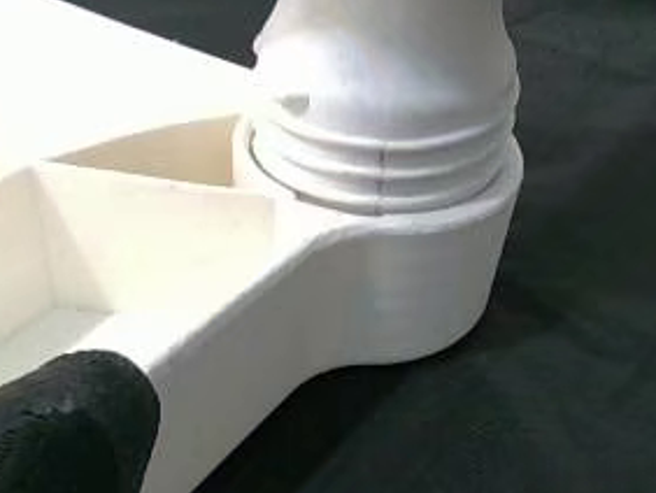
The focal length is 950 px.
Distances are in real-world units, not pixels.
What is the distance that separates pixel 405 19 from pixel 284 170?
0.115 feet

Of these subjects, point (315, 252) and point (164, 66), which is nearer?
point (315, 252)

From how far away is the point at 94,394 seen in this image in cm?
9.3

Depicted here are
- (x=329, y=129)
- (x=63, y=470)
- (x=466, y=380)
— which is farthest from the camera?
(x=466, y=380)

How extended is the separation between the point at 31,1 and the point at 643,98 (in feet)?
0.597

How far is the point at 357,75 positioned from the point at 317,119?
0.011 metres

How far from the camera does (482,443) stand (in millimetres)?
181

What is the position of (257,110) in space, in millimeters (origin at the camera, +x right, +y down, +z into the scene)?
(-12, -24, 172)

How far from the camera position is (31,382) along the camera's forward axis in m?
0.093

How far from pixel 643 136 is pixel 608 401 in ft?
0.374

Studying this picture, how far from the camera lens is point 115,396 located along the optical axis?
3.78 inches

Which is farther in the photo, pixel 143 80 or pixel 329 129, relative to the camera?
pixel 143 80

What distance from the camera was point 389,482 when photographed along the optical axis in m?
0.173

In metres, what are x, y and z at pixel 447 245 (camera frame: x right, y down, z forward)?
(0.022, 0.000, 0.171)

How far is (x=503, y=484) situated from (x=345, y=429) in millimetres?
32

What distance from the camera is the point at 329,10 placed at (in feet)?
0.504

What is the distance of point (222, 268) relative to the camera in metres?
0.178

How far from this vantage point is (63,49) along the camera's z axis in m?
0.225

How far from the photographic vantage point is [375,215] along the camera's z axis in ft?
0.545

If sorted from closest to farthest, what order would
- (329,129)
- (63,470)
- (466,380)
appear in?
(63,470)
(329,129)
(466,380)

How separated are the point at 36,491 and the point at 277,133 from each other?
0.099 m

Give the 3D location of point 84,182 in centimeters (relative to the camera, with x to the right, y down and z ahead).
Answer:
(-4.4, -1.2, 17.7)

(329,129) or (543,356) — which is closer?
(329,129)
